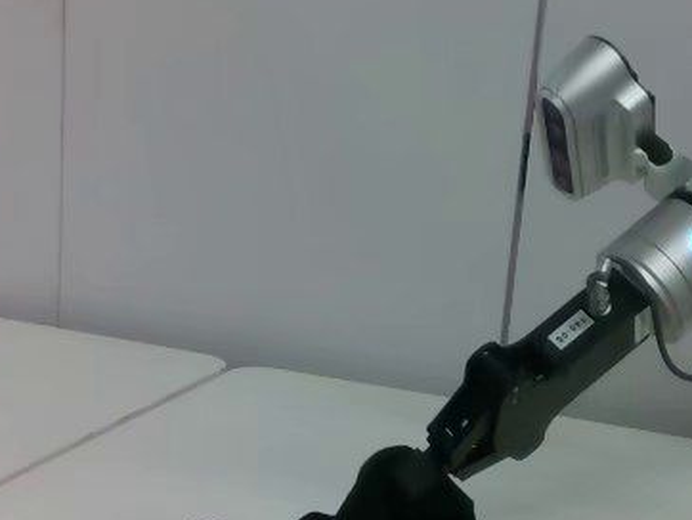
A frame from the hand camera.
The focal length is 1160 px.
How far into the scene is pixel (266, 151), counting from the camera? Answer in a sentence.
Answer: Relative to the camera, pixel (266, 151) sits at a depth of 86.7 cm.
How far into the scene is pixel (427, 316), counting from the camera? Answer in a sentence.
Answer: Relative to the camera, pixel (427, 316) sits at a depth of 84.7 cm.
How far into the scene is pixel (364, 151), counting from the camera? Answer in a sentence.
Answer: Relative to the camera, pixel (364, 151) sits at a depth of 84.5 cm.
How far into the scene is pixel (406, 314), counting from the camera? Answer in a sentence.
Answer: Relative to the camera, pixel (406, 314) sits at a depth of 85.2 cm.
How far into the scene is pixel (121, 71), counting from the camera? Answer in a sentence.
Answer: Relative to the camera, pixel (121, 71) sits at a depth of 89.2 cm.
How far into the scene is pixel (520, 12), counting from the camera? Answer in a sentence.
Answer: Relative to the camera, pixel (520, 12) sits at a depth of 79.9 cm.
